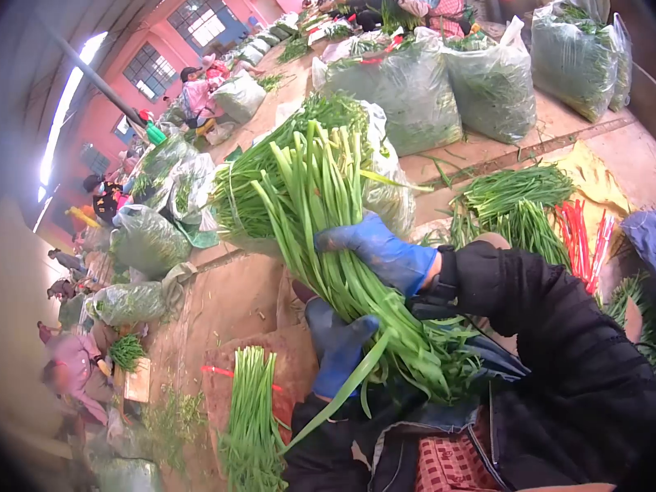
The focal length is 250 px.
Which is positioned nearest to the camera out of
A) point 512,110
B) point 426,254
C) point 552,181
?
point 426,254

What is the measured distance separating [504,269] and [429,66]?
3.456ft

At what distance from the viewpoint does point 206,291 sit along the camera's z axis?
1411 millimetres

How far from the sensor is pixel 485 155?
969mm

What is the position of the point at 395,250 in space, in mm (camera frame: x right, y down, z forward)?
(75, 5, 275)

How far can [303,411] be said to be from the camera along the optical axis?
275 millimetres

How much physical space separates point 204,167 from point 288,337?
176.9 cm

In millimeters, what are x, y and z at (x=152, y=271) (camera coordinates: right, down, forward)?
(-1182, 188, 1396)

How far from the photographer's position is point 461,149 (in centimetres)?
102.6

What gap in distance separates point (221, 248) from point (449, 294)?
1.491 metres

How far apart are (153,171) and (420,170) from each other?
2.542 metres

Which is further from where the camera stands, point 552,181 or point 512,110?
point 512,110

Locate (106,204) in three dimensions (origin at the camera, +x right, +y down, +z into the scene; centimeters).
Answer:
(-212.8, -36.0, 168.9)

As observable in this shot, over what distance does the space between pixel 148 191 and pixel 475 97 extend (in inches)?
108.71

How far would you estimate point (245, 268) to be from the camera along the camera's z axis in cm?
134.7

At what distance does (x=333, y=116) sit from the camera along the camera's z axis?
0.547 meters

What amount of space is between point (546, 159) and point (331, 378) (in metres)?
1.237

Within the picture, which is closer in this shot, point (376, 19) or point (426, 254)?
point (426, 254)

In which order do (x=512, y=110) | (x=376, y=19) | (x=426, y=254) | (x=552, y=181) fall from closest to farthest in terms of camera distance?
(x=426, y=254) → (x=552, y=181) → (x=512, y=110) → (x=376, y=19)

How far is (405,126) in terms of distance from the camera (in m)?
1.005

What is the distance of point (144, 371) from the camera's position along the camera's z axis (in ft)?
4.237

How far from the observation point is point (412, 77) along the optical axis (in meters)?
0.884
